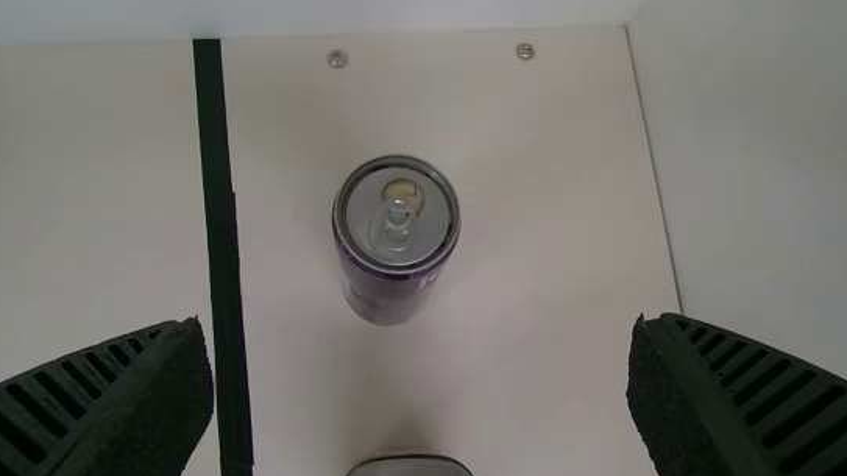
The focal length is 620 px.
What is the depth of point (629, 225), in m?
0.448
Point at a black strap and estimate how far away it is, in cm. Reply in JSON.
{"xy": [216, 158], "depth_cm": 41.1}
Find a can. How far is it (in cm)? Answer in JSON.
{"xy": [395, 213], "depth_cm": 26.7}
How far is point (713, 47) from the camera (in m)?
0.381
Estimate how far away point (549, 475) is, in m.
0.405
